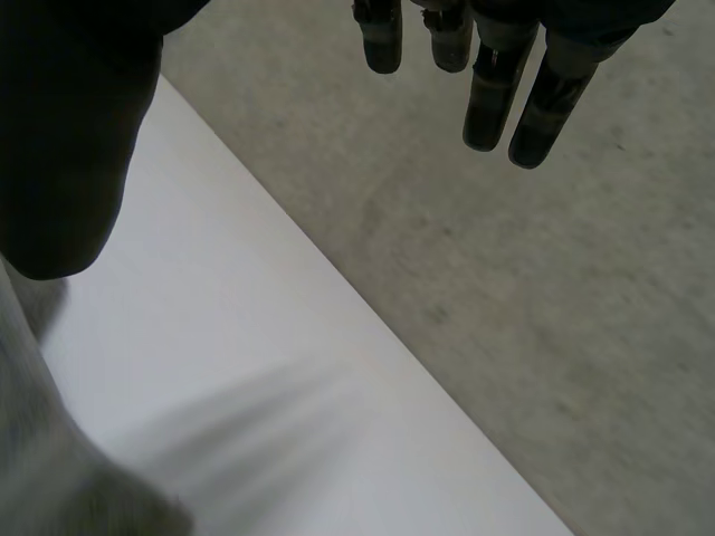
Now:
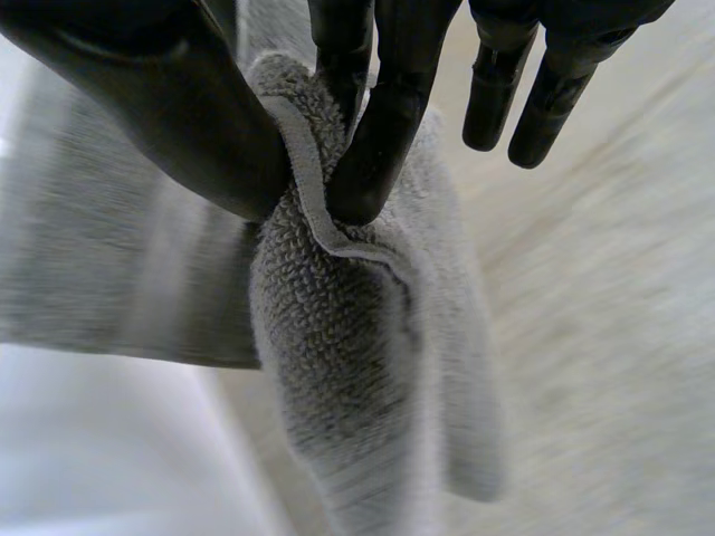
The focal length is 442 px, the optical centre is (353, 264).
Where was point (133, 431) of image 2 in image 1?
[225, 226]
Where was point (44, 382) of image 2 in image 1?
[139, 188]
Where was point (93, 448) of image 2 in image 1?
[198, 236]
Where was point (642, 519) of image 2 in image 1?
[702, 225]
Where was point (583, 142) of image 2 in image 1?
out of view
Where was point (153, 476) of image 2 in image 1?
[253, 258]
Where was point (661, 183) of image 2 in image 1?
out of view
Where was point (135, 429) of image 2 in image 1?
[226, 225]
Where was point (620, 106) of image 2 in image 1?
out of view
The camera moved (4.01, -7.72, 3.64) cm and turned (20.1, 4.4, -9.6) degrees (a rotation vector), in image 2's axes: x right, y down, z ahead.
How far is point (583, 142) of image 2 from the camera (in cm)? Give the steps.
Same point in image 1: out of view, so can't triangulate
Depth by eye ~ 64.1 cm
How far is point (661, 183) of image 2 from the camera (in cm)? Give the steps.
Same point in image 1: out of view, so can't triangulate
Depth by eye ~ 58.2 cm
